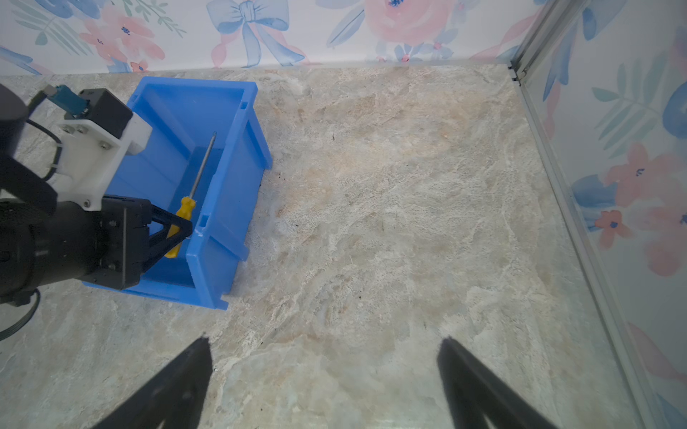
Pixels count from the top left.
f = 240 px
(1) distance camera the spot at (218, 15)
Solution: about 42.8 centimeters
(2) Between the spot at (270, 167) and the spot at (126, 241), what's closest to the camera?
Solution: the spot at (126, 241)
(3) How much distance separates the camera from the spot at (398, 294)?
Solution: about 29.5 centimeters
(4) distance camera the spot at (343, 122)
Solution: about 40.9 centimeters
(5) depth from camera for the spot at (547, 125)
Solution: about 42.9 centimeters
(6) Quick one: depth of the spot at (153, 168)?
Solution: about 32.7 centimeters
